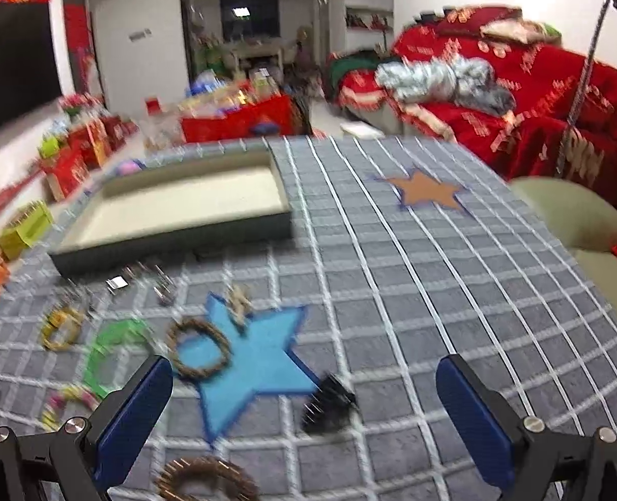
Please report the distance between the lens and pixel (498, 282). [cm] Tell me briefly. The camera is separated from pixel (498, 282) by 26.8 cm.
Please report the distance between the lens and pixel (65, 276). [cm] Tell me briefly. The camera is separated from pixel (65, 276) by 28.5 cm.
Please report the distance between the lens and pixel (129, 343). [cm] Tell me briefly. The camera is separated from pixel (129, 343) by 22.1 cm.
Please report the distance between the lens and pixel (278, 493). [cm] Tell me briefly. The camera is separated from pixel (278, 493) by 13.7 cm.
